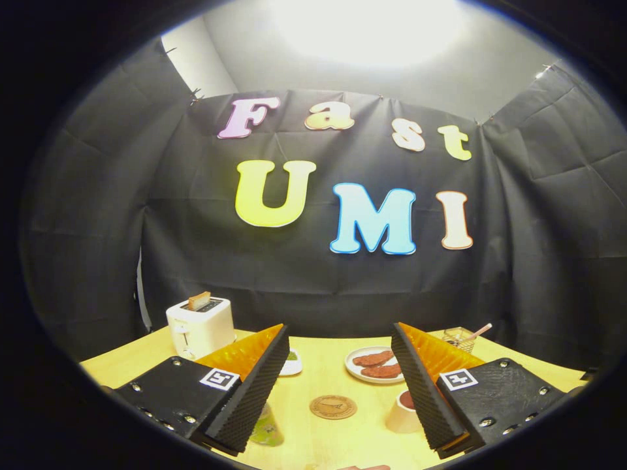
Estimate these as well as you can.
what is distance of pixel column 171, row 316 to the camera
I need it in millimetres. roughly 397 mm
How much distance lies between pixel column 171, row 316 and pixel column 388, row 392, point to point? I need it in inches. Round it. roughly 21 in
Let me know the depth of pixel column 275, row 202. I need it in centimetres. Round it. roughly 79 cm
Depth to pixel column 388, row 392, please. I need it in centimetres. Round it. roughly 32 cm
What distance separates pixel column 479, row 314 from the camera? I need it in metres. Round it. roughly 0.71 m
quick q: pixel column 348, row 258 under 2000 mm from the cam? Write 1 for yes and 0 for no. 1
